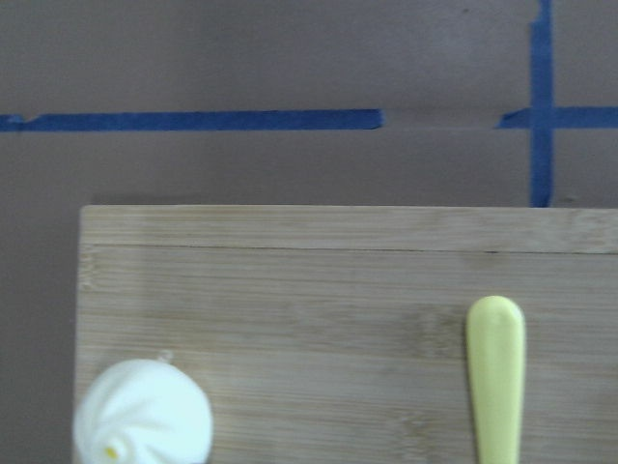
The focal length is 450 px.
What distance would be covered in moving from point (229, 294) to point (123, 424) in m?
0.067

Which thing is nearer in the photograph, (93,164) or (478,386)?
(478,386)

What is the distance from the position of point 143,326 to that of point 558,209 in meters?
0.192

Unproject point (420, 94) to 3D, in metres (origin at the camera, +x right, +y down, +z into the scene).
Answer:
(0.052, -0.065, 0.212)

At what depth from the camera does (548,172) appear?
200mm

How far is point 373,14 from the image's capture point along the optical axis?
21.8 centimetres

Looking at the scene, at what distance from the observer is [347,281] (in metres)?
0.200

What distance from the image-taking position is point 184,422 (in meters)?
0.182

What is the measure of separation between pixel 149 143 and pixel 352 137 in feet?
0.347

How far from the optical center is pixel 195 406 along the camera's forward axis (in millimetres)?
187

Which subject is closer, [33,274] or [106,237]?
[106,237]

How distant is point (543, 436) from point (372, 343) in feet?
0.251

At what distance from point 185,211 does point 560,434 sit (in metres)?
0.187

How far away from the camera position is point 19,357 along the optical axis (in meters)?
0.238

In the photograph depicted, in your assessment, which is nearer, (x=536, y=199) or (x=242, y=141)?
(x=536, y=199)

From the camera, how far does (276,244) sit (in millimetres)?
206

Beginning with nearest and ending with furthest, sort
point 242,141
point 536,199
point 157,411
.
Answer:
point 157,411 < point 536,199 < point 242,141

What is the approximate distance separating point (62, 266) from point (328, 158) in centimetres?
15.2

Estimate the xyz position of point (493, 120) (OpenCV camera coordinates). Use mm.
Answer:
(84, -51, 205)

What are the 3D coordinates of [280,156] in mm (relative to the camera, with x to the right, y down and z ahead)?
(-15, -37, 222)

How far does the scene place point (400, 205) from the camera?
8.33 inches

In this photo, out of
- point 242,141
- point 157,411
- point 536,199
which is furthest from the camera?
point 242,141

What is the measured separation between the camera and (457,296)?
19.0 centimetres
